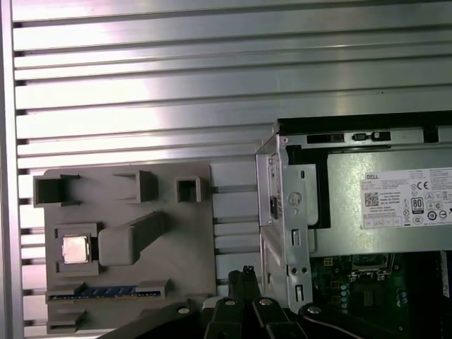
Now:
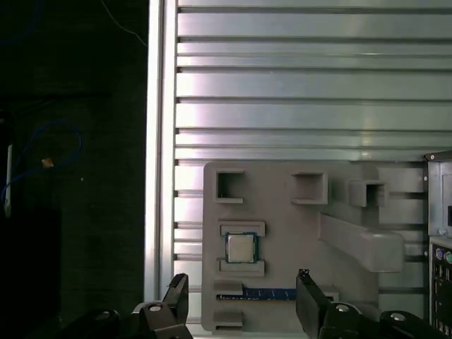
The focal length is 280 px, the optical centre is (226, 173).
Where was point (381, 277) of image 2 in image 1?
[220, 269]
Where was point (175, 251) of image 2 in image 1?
[25, 256]
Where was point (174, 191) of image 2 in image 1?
[20, 199]
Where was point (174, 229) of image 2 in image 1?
[21, 236]
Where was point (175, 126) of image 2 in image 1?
[17, 138]
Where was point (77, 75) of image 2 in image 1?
hidden
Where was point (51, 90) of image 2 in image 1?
hidden
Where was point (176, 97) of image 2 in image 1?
[16, 110]
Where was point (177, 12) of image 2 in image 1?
[13, 27]
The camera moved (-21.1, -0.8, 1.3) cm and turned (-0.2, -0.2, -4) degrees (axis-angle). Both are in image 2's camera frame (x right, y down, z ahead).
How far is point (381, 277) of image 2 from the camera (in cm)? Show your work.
Match in image 1: (220, 269)
Lens distortion: small
With the camera's turn undone = (220, 269) rotated by (0.2, 0.2, 4) degrees = (214, 267)
Disparity in x = 214 - 381 = -167 px
Pixels from centre = 214 - 226 = -12 px
Depth = (focal length * move right - pixels from centre * move ahead) / disparity = (280 * (-21.1) - (-12) * 1.3) / (-167) = (-5908 - (-15.6)) / (-167) = -5892.4 / (-167) = 35.3 cm
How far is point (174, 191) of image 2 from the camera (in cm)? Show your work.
Match in image 1: (20, 199)
Lens distortion: small
With the camera's turn undone = (20, 199) rotated by (0.2, 0.2, 4) degrees = (20, 184)
Disparity in x = 20 - 174 = -154 px
Pixels from centre = 20 - 226 = -206 px
Depth = (focal length * move right - pixels from centre * move ahead) / disparity = (280 * (-21.1) - (-206) * 1.3) / (-154) = (-5908 - (-267.8)) / (-154) = -5640.2 / (-154) = 36.6 cm
